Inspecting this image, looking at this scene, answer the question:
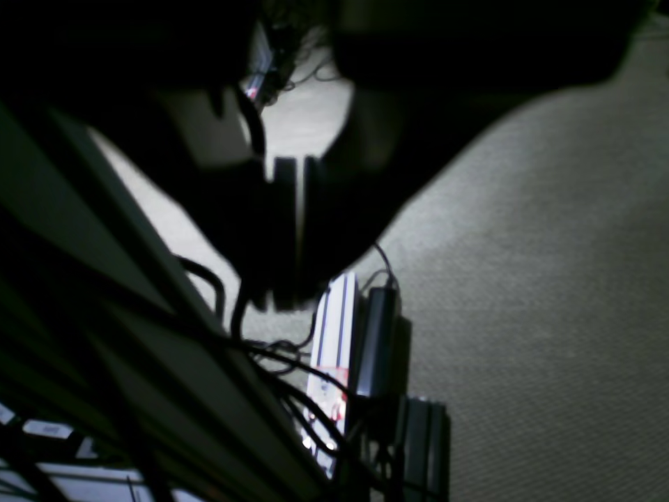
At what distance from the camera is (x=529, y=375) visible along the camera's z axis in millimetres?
564

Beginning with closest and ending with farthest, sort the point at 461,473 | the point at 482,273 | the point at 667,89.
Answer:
the point at 461,473
the point at 482,273
the point at 667,89

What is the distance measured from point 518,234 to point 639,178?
0.26m

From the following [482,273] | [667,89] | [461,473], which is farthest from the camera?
[667,89]

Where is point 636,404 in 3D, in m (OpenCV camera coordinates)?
(0.384, 0.197, 0.527)

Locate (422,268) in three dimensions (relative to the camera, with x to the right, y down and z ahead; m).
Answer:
(0.169, 0.036, 0.710)

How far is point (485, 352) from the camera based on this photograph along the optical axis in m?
0.59

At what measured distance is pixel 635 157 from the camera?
2.708 feet

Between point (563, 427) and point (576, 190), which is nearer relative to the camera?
point (563, 427)

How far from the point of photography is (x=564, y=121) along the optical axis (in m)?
0.95

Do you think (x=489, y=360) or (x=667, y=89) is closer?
(x=489, y=360)

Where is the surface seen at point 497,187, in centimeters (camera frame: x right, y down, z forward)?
(34.5, -13.5, 83.4)

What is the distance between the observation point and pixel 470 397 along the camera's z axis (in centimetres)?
55.1

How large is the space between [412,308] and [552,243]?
0.906 feet

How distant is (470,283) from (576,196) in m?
0.29

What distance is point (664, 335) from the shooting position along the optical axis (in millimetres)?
581

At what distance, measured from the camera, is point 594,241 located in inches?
27.61

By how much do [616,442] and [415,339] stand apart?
0.25 m

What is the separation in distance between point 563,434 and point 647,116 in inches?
30.25

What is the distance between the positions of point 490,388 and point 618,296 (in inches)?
10.06

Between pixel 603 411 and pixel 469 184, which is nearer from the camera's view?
pixel 603 411

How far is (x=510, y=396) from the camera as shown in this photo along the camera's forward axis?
54.9 centimetres

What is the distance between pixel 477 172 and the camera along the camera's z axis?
2.884 feet
